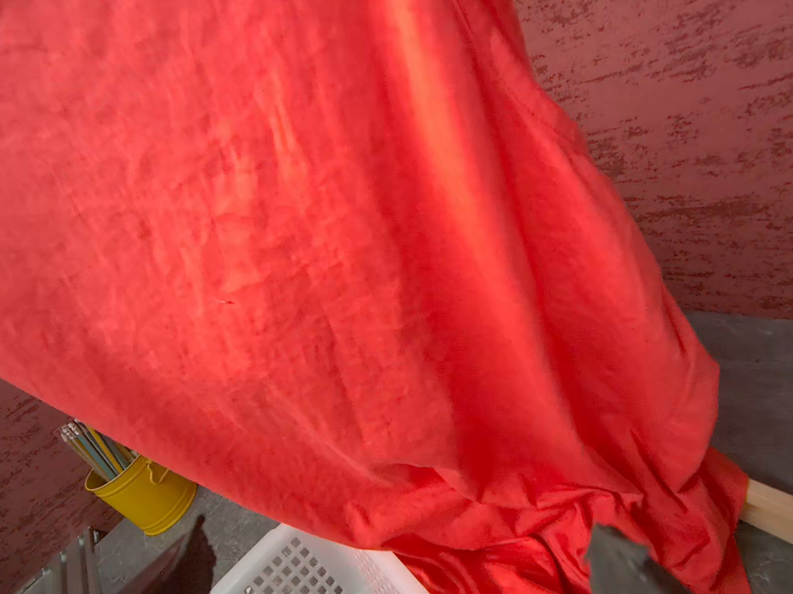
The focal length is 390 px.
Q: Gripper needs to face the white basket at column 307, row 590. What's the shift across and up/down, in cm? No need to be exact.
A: 9 cm to the left, then 29 cm down
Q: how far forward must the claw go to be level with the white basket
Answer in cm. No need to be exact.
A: 17 cm
